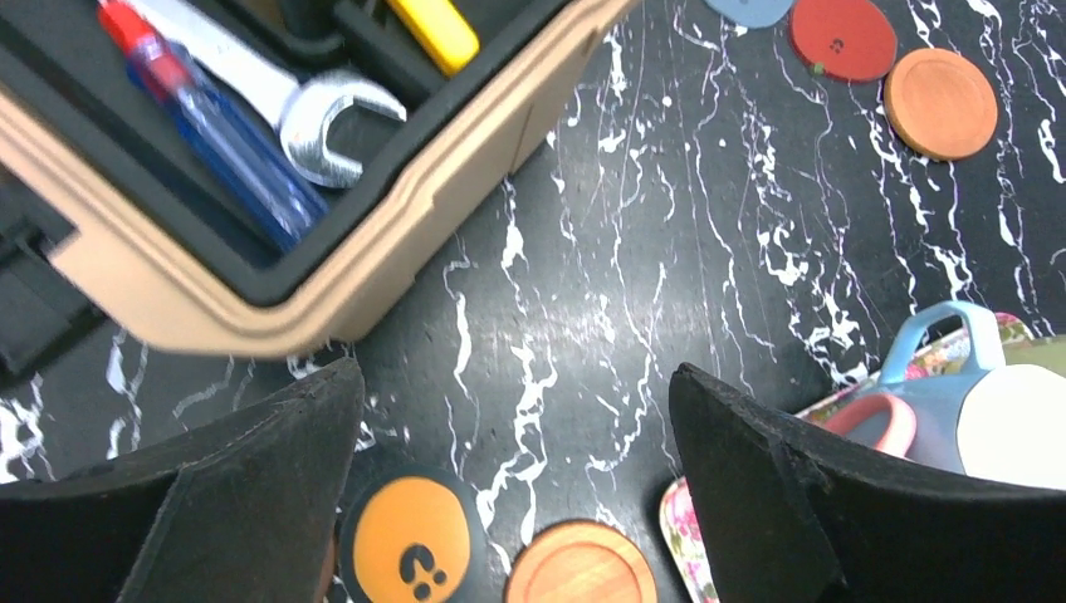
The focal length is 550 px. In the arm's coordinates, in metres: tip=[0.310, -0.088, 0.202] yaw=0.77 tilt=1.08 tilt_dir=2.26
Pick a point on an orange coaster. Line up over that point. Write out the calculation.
Orange coaster: pixel (942, 107)
Spot straight below the gripper: (475, 396)
Gap right in the picture ≈ 0.347 m
Gap up in the picture ≈ 0.215 m
Picture right, in the arm's axes = (cos(yaw), sin(yaw)) = (cos(0.77), sin(0.77)) = (0.718, 0.696)
Picture up, in the arm's axes = (-sin(yaw), cos(yaw)) = (-0.696, 0.718)
Move = gap right × picture right + gap up × picture up = 0.347 × (0.718, 0.696) + 0.215 × (-0.696, 0.718) = (0.100, 0.396) m
Goal = tip + move = (0.310, -0.088) + (0.100, 0.396) = (0.410, 0.308) m
Distance to move = √(0.100² + 0.396²) = 0.408 m
Lined up already (within 0.02 m)? 0.408 ≥ 0.02, so no
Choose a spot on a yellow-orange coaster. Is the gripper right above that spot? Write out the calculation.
Yellow-orange coaster: pixel (582, 564)
Spot straight below the gripper: (475, 396)
Gap right in the picture ≈ 0.064 m
Gap up in the picture ≈ -0.097 m
Picture right, in the arm's axes = (cos(yaw), sin(yaw)) = (cos(0.77), sin(0.77)) = (0.718, 0.696)
Picture up, in the arm's axes = (-sin(yaw), cos(yaw)) = (-0.696, 0.718)
Move = gap right × picture right + gap up × picture up = 0.064 × (0.718, 0.696) + (-0.097) × (-0.696, 0.718) = (0.113, -0.025) m
Goal = tip + move = (0.310, -0.088) + (0.113, -0.025) = (0.423, -0.113) m
Distance to move = √(0.113² + (-0.025)²) = 0.116 m
Lined up (within 0.02 m)? 0.116 ≥ 0.02, so no
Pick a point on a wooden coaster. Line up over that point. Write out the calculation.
Wooden coaster: pixel (841, 32)
Spot straight below the gripper: (475, 396)
Gap right in the picture ≈ 0.274 m
Gap up in the picture ≈ 0.276 m
Picture right, in the arm's axes = (cos(yaw), sin(yaw)) = (cos(0.77), sin(0.77)) = (0.718, 0.696)
Picture up, in the arm's axes = (-sin(yaw), cos(yaw)) = (-0.696, 0.718)
Move = gap right × picture right + gap up × picture up = 0.274 × (0.718, 0.696) + 0.276 × (-0.696, 0.718) = (0.005, 0.389) m
Goal = tip + move = (0.310, -0.088) + (0.005, 0.389) = (0.315, 0.301) m
Distance to move = √(0.005² + 0.389²) = 0.389 m
Lined up already (within 0.02 m)? 0.389 ≥ 0.02, so no
